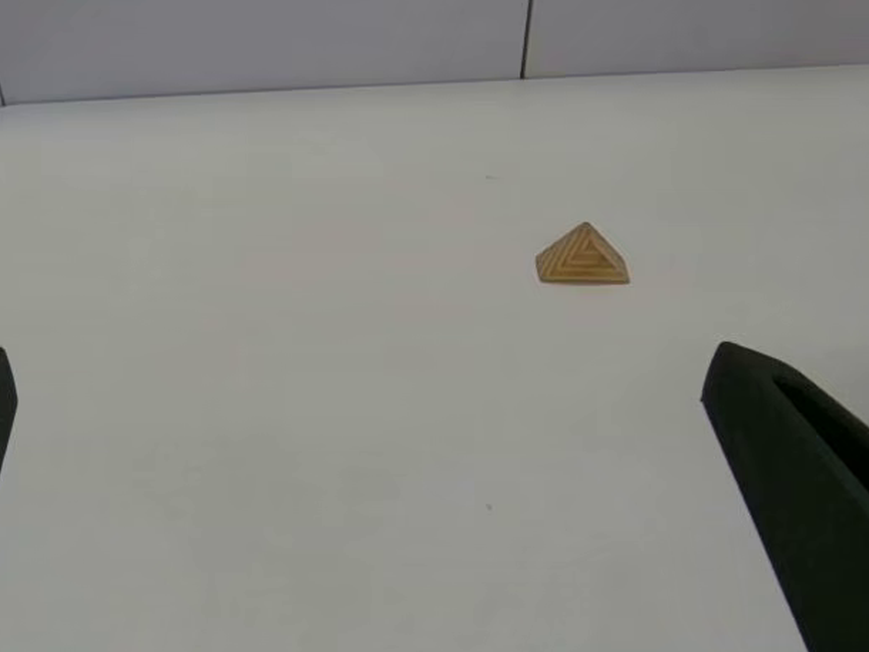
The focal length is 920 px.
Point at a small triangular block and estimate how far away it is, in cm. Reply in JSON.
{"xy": [580, 261], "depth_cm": 49.5}
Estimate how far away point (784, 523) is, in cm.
10.6
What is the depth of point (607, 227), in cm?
53.8
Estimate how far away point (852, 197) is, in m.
0.55
